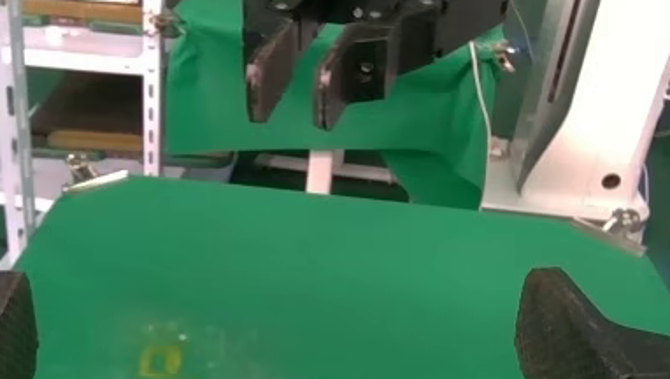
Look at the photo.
**Question:** What distance separates the point at <11, 357> from the point at <162, 6>? (Unit: metres) Leave out the unit.
**Answer:** 1.3

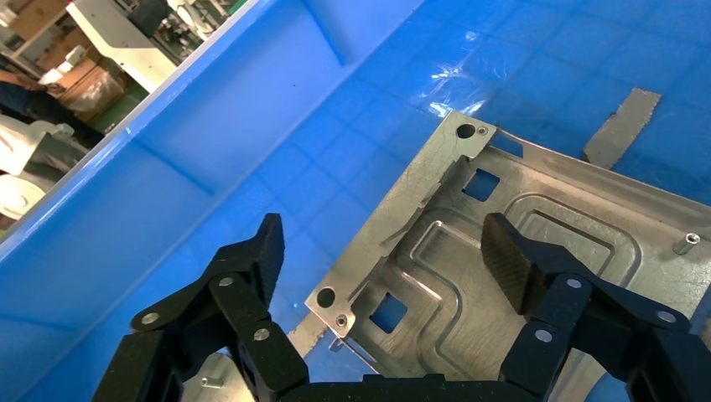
**Question:** What distance separates the point at <204, 215> from the point at <121, 373>? (Unit: metres) Leave out the unit.
**Answer:** 0.2

